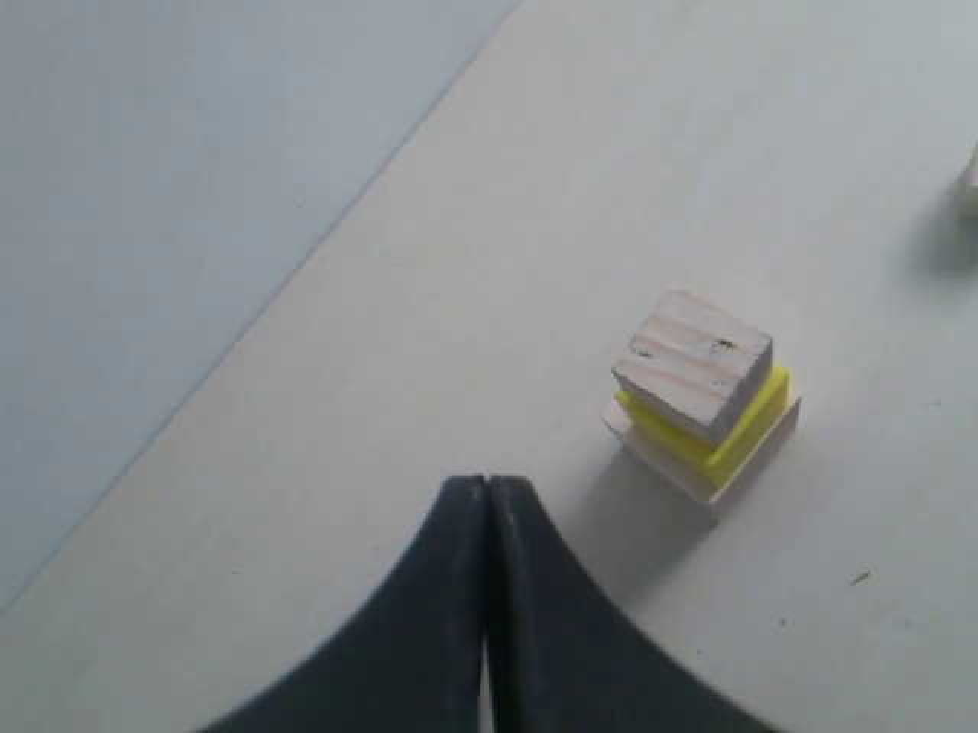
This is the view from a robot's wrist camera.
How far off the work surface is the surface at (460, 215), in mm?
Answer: 0 mm
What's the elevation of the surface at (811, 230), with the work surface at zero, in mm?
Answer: 0 mm
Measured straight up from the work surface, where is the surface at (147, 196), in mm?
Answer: 164 mm
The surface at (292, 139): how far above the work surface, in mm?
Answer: 102 mm
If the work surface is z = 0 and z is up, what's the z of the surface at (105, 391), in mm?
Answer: 76 mm
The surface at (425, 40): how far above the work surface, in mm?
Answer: 60 mm
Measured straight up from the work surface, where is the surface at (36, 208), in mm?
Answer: 219 mm
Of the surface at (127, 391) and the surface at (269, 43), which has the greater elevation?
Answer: The surface at (269, 43)
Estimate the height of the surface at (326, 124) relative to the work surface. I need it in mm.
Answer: 84 mm
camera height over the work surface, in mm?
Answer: 511 mm
